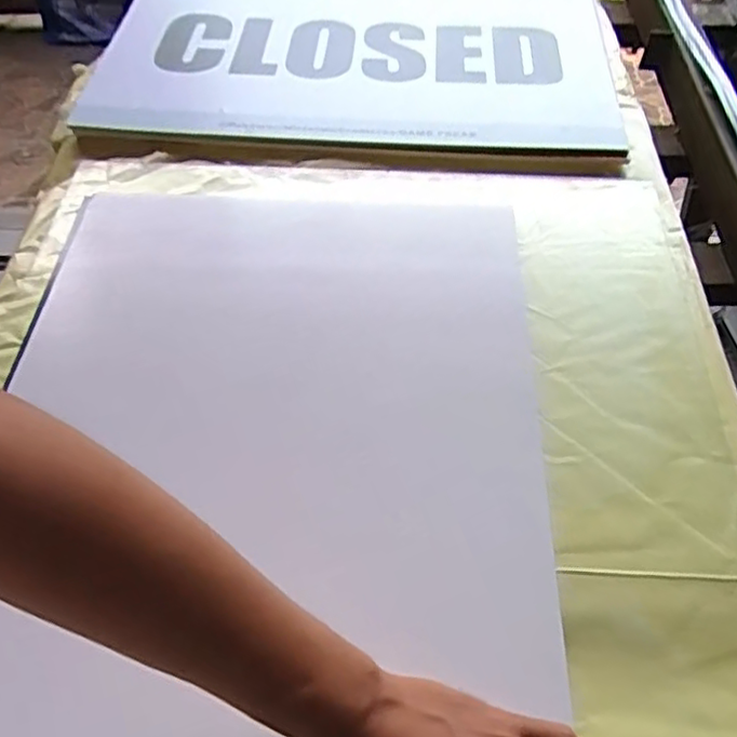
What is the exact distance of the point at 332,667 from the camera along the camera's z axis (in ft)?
1.091

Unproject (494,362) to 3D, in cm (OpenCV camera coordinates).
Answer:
(10.3, -0.4, 54.1)

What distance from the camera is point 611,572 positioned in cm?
44.3

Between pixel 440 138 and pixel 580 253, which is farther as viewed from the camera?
pixel 440 138

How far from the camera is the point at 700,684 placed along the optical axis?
40.2 cm

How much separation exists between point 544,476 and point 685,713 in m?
0.170

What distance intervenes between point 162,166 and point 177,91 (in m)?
0.103

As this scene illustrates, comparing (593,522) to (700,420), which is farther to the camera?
(700,420)

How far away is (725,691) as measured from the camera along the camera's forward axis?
15.71 inches

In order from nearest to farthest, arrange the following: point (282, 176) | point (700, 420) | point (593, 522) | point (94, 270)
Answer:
point (593, 522)
point (700, 420)
point (94, 270)
point (282, 176)

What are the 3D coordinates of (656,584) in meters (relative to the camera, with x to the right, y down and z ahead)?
(0.194, 0.145, 0.439)

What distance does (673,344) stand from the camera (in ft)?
1.810

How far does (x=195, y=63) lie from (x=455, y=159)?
13.03 inches

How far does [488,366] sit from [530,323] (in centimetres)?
6.1

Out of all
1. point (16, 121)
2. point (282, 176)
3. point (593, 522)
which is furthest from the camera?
point (16, 121)

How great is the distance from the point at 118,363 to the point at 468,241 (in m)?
0.326

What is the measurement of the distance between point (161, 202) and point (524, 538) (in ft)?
1.486

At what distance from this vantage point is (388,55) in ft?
2.658

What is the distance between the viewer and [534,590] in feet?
1.431

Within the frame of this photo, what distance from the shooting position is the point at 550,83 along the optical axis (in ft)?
2.508

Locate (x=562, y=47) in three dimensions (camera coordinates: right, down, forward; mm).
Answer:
(230, -380, 801)

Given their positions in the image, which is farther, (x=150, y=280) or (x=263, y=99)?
(x=263, y=99)

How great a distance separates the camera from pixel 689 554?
0.448m
